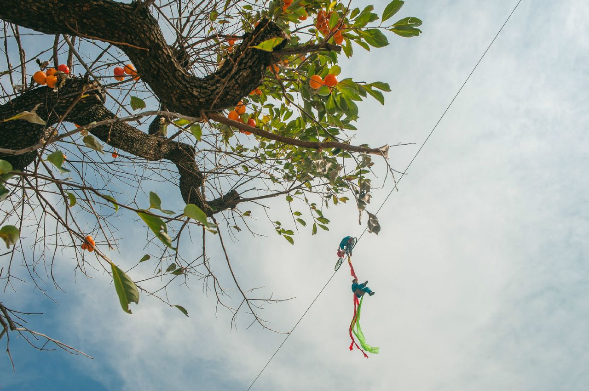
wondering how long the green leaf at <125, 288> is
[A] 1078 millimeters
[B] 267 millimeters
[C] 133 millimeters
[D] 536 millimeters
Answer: C
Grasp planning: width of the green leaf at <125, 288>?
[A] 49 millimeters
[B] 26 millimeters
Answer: A
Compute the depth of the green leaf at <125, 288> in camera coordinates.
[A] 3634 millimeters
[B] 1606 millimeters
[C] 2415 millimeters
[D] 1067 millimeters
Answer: D
